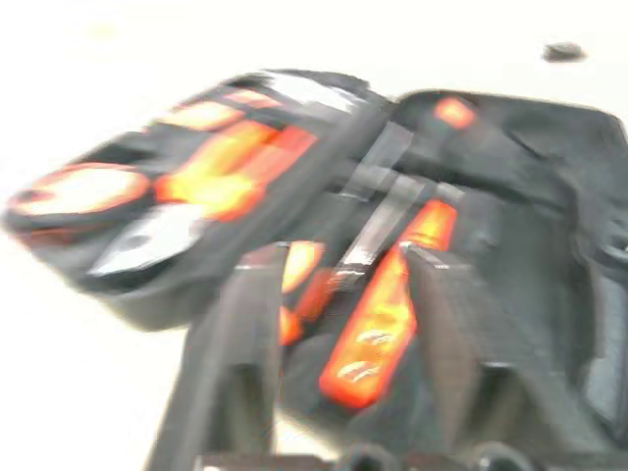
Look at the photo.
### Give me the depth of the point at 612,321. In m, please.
0.126 meters.

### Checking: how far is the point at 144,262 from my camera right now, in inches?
6.1 inches.

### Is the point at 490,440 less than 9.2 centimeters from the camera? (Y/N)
Y.

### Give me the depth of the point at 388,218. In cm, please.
17.6 centimeters.

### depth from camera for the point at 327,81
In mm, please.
273 millimeters.

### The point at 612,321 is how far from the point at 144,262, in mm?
169 millimeters.

